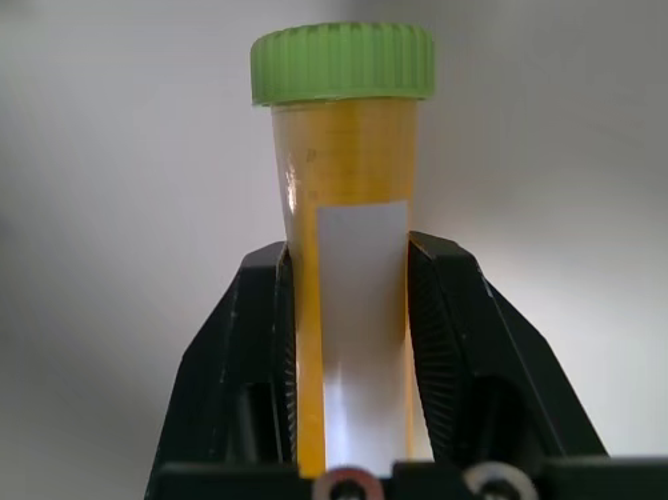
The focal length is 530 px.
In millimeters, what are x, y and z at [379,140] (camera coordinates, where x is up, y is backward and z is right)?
(17, -85, 7)

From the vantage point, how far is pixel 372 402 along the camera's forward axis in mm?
99

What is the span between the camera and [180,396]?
6.5cm

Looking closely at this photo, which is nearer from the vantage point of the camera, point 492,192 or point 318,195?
point 318,195

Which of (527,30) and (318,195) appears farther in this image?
(527,30)

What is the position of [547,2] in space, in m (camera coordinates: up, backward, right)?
(0.052, -0.111, 0.044)

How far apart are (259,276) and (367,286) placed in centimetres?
2.0

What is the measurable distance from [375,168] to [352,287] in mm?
21

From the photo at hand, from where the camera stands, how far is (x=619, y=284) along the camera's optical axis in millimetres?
118

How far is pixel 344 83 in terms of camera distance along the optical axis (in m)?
0.08

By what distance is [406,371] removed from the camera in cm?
10.3

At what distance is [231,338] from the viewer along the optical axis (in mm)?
71

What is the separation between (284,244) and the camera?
0.315 feet

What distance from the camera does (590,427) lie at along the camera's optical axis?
0.06 m

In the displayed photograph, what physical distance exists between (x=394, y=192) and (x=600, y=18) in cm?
6.3

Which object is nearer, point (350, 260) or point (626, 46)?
point (350, 260)

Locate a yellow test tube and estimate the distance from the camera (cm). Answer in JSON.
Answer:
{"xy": [344, 168], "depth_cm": 8.5}
